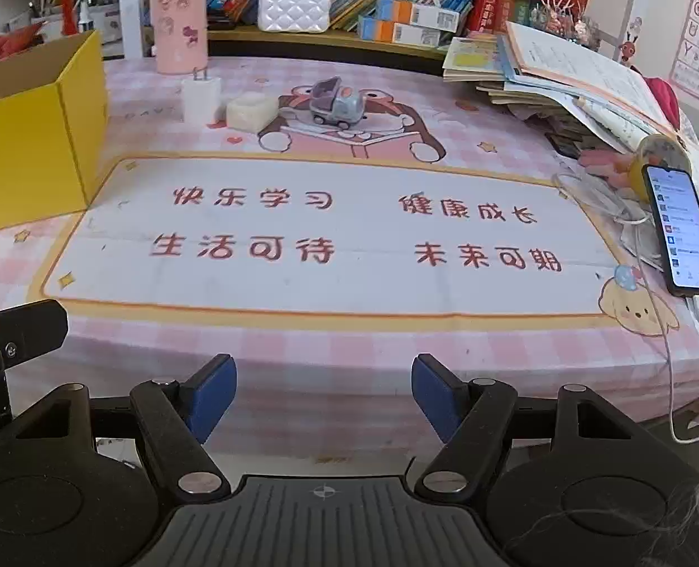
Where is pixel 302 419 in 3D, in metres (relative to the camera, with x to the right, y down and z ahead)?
(-0.031, 0.091, 0.268)

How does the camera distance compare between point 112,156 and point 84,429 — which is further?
point 112,156

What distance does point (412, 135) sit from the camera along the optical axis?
18.46 inches

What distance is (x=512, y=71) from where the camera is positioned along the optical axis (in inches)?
19.11

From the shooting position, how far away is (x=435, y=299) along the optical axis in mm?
290

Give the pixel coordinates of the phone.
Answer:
(681, 238)

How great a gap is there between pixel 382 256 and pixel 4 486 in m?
0.287

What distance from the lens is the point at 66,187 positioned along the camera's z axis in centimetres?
28.0

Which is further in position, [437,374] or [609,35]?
[609,35]

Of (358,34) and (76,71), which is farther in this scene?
(358,34)

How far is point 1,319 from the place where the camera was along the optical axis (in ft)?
0.313

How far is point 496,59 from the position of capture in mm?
533

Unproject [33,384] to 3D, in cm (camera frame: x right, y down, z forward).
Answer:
(-24.9, 8.5, 25.4)

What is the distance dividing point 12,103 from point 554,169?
0.571m

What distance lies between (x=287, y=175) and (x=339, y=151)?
0.244 ft

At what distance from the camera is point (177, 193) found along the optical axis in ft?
1.100

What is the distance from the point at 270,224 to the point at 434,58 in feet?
1.783

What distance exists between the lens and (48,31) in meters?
0.599
